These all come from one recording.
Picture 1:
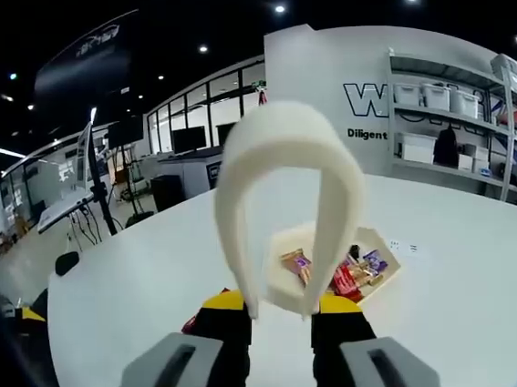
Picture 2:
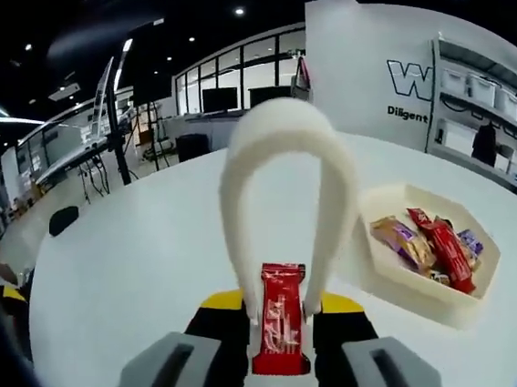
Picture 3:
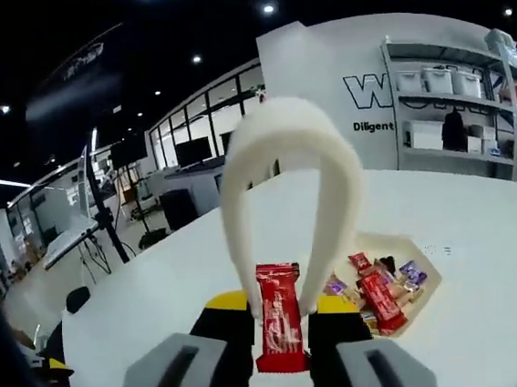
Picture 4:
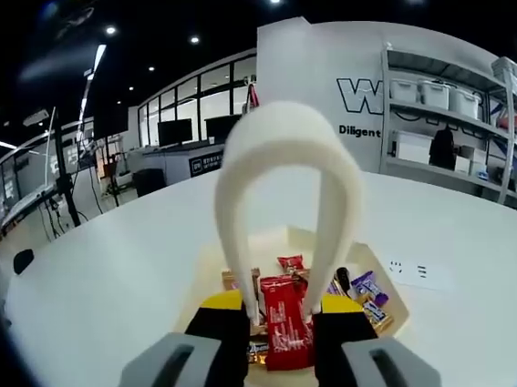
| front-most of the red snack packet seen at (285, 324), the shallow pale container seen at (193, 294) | The red snack packet |
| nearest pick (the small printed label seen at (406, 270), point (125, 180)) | The small printed label seen at (406, 270) |
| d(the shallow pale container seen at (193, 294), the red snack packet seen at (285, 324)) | 9.1 centimeters |
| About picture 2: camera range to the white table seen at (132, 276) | 16.3 centimeters |
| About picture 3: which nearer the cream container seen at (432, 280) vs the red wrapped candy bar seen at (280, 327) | The red wrapped candy bar |
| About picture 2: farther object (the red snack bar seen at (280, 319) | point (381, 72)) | Point (381, 72) |
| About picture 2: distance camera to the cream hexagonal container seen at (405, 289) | 11.8 centimeters |
